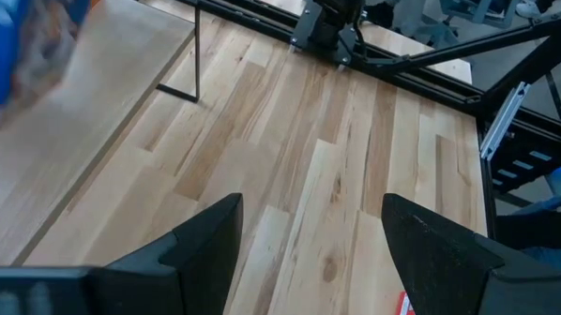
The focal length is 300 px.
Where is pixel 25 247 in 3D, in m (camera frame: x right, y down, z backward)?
(-0.184, 0.065, -0.223)

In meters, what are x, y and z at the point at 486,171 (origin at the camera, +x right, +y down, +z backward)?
(0.393, 0.026, -0.564)

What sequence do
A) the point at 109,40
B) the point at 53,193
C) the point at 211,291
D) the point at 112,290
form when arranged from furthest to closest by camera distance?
the point at 109,40 → the point at 53,193 → the point at 211,291 → the point at 112,290

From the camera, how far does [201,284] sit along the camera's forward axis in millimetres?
70

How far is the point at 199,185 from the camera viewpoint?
0.428 m

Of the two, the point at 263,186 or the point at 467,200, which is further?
the point at 467,200

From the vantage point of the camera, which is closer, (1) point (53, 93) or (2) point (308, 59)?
(1) point (53, 93)

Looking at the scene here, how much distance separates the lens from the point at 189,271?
0.062 meters

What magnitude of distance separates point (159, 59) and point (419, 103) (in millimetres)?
508

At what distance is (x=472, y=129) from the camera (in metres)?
0.614

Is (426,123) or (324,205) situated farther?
(426,123)

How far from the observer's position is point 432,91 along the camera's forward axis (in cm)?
62.1

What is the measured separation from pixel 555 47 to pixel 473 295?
0.626m

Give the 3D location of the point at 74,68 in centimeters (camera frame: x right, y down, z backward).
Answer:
(-20.5, -8.8, -30.5)

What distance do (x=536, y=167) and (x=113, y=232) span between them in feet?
2.815

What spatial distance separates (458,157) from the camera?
566 mm

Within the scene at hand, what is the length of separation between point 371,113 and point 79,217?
48.8 cm

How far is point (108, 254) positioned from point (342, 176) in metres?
0.338

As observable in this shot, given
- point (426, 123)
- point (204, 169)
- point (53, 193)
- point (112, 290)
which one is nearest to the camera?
point (112, 290)

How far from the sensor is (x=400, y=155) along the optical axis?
0.536 m

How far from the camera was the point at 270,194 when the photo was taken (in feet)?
1.460

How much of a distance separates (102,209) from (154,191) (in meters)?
0.063

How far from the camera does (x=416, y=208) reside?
89 millimetres
